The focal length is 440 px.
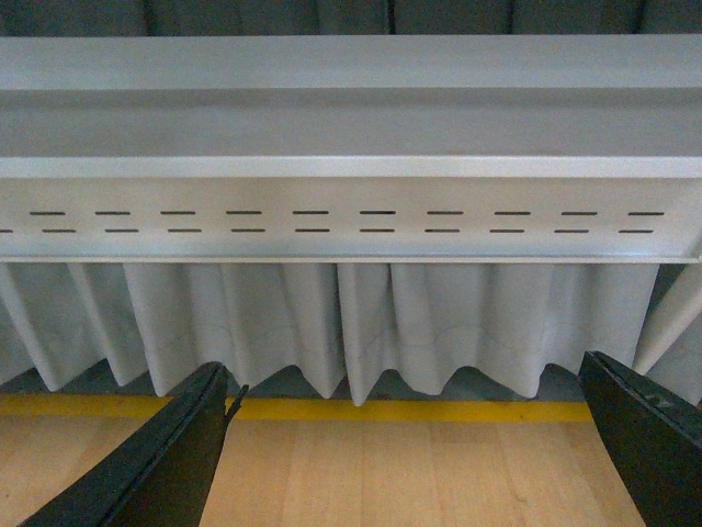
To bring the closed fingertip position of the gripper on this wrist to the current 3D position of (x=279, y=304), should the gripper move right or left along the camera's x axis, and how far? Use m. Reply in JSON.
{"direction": "left", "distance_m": 0.134}

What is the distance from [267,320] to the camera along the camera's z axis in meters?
0.765

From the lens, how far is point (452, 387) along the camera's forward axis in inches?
33.68

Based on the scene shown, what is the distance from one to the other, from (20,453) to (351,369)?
610 mm

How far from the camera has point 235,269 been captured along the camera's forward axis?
68.8cm

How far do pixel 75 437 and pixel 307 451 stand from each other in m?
0.433

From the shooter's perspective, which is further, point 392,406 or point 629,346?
point 392,406

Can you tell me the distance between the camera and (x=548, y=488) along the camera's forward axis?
69.8 centimetres

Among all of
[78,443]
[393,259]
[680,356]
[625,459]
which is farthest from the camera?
[78,443]

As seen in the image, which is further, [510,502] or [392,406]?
[392,406]

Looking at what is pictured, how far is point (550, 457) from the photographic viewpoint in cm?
74.3

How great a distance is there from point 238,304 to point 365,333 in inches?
8.42

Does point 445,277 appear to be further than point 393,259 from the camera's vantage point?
Yes

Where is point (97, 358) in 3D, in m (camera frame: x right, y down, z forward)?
(-0.485, 0.171, 0.826)

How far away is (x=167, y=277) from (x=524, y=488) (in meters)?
0.673

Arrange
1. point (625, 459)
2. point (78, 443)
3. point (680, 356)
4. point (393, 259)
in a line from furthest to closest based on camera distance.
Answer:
1. point (78, 443)
2. point (680, 356)
3. point (393, 259)
4. point (625, 459)

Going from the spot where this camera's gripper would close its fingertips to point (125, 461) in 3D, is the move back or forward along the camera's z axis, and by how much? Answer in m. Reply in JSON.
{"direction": "back", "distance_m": 0.031}

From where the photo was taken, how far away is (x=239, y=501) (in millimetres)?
689

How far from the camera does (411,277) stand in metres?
0.710

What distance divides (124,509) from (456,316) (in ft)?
2.388

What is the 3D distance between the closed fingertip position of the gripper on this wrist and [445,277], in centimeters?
66.0

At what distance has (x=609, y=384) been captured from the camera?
8.8 cm

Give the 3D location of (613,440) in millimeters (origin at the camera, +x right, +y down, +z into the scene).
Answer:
(53, 35, 88)

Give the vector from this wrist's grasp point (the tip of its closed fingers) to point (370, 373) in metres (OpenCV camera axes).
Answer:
(0.024, 0.160, 0.659)

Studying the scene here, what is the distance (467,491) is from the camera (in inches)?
27.40

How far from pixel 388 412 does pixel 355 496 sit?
0.585ft

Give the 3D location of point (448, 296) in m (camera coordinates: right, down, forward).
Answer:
(0.167, 0.049, 0.761)
